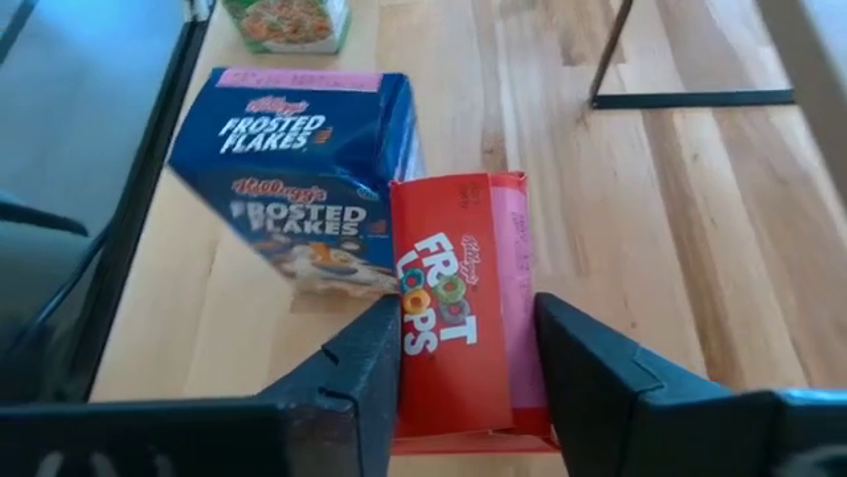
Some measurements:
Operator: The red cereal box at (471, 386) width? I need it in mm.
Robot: 28
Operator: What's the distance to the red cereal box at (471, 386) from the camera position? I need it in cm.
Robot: 8.9
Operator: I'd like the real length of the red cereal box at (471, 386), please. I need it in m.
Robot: 0.063
